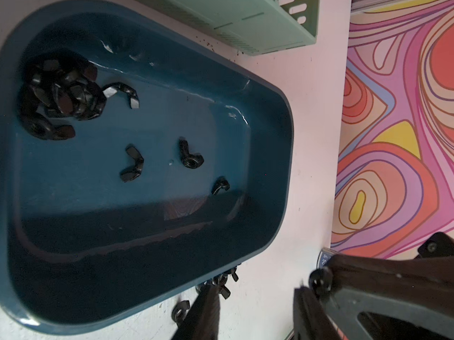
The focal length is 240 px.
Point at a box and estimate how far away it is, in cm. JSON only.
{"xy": [2, 183], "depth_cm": 9.6}
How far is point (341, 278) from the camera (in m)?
0.11
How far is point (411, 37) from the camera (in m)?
0.58
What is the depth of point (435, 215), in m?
0.57
